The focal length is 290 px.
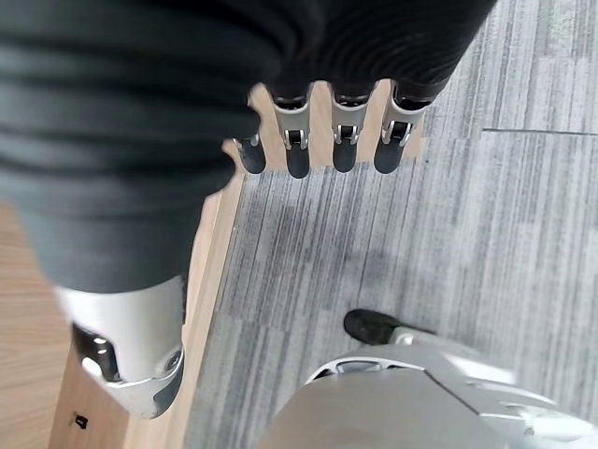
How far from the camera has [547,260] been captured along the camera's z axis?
0.53 metres

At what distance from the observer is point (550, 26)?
0.58 metres

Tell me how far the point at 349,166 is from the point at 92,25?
0.18 meters

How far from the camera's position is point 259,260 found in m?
0.73

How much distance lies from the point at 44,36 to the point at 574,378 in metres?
0.74

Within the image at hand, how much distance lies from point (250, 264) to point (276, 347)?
0.21m

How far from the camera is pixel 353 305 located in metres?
0.64

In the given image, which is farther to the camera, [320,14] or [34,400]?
[34,400]

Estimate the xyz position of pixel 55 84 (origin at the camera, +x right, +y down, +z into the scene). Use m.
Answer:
(-0.031, -0.021, 0.039)

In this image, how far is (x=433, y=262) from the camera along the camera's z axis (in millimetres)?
594

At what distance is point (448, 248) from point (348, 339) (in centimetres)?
27.8

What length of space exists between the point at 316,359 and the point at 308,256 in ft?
0.75

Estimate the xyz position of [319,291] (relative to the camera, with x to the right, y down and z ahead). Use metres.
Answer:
(0.081, 0.119, 0.668)

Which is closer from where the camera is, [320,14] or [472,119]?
[320,14]

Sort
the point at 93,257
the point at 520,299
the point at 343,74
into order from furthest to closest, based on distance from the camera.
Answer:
the point at 520,299 > the point at 343,74 > the point at 93,257

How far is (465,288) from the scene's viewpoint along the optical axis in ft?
1.86

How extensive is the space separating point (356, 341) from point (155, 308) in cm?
61.9

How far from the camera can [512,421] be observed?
0.14m

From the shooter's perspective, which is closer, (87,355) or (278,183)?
(87,355)

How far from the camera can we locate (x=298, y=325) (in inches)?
26.44

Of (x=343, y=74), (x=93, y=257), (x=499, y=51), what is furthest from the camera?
(x=499, y=51)

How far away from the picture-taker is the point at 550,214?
0.54m

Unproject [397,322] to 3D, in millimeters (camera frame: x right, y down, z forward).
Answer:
(230, 168, 590)
